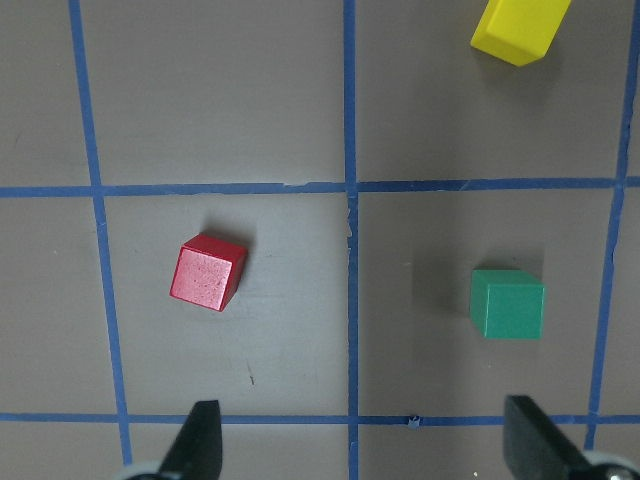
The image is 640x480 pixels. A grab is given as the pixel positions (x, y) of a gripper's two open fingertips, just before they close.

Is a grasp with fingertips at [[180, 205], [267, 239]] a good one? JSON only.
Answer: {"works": false, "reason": "misses"}

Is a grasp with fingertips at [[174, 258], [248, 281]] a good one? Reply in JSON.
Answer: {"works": true}

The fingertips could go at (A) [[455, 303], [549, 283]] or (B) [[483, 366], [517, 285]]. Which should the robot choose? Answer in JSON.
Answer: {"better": "A", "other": "finger_hits_object"}

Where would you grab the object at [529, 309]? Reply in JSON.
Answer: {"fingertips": [[457, 314], [544, 272]]}

